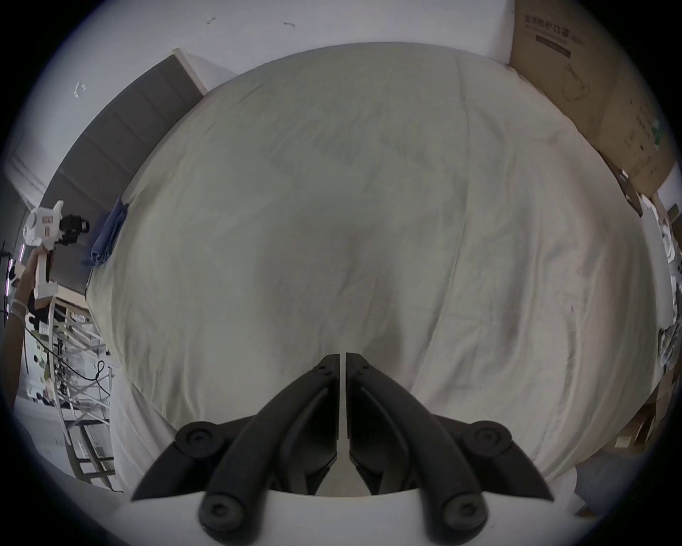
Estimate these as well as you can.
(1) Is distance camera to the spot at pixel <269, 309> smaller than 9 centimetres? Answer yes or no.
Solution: no
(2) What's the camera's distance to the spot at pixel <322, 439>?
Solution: 6.9 centimetres
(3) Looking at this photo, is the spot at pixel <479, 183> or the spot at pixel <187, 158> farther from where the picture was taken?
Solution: the spot at pixel <187, 158>
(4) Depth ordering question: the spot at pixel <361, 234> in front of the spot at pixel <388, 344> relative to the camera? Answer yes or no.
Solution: no
